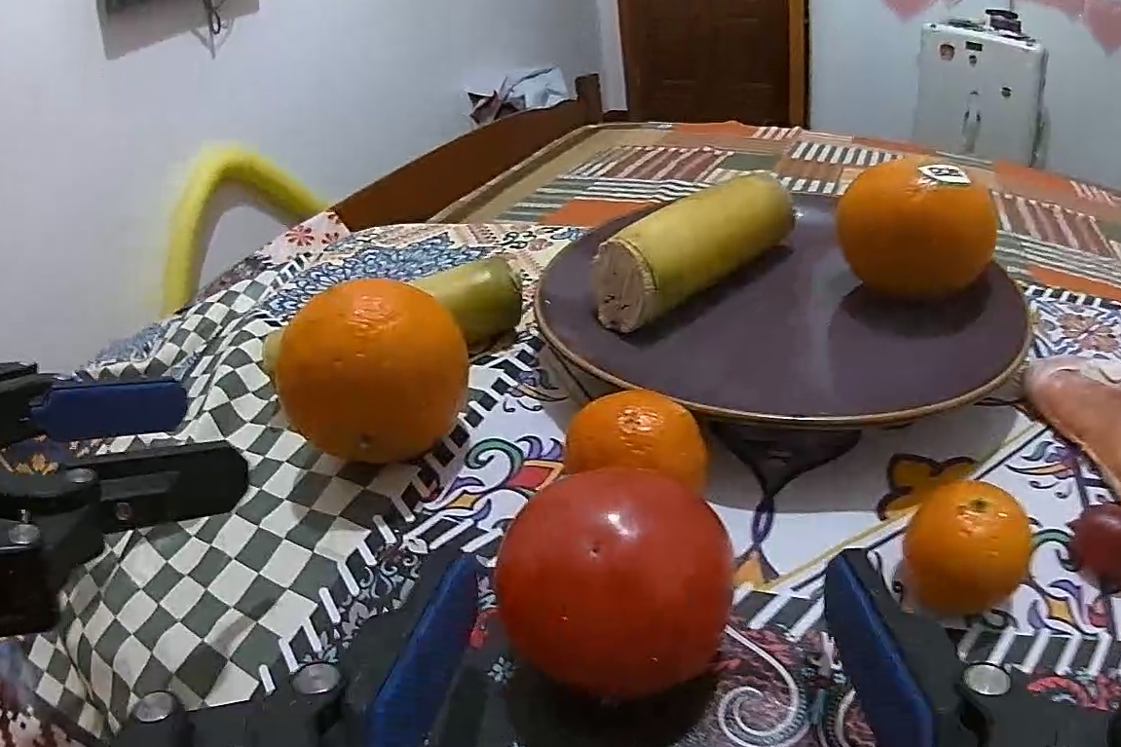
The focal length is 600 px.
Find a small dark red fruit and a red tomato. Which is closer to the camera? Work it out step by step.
Small dark red fruit: at (1115, 540), depth ≈ 12.6 cm
Red tomato: at (614, 583), depth ≈ 9.8 cm
Compare the depths: 9.8 < 12.6
Closer: red tomato
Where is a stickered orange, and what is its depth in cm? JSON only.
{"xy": [915, 230], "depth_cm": 19.9}
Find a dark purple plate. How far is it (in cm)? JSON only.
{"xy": [792, 359], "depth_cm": 20.7}
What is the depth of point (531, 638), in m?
0.101
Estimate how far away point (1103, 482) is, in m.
0.158
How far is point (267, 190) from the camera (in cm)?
113.7
